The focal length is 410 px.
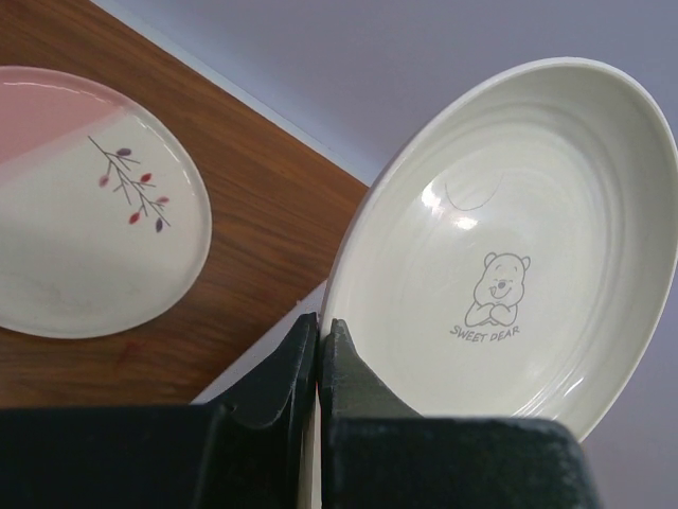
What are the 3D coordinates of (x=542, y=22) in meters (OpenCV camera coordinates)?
(0.197, -0.235, 0.408)

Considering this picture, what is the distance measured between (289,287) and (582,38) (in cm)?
39.9

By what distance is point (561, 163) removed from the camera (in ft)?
0.60

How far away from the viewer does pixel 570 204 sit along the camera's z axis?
0.20 meters

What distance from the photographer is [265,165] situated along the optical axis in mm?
466

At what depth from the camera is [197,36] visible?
442 mm

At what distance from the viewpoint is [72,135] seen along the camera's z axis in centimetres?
31.4

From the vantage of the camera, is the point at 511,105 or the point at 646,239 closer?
the point at 511,105

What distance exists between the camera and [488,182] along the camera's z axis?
6.77 inches

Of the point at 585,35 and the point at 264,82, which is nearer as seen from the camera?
the point at 585,35

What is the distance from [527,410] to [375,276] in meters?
0.13

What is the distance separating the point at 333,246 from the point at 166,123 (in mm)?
225

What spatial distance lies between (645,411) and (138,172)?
975 millimetres

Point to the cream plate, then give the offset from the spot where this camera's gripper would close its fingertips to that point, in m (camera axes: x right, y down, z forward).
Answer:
(509, 265), offset (0.084, -0.021, 0.044)

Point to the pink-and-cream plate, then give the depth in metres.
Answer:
[84, 200], 0.307 metres

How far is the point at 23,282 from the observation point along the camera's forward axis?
26.8 cm

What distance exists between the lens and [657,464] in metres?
0.77

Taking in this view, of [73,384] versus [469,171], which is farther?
[73,384]

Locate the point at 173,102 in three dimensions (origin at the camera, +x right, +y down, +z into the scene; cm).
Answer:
(-16.9, -15.2, 40.2)
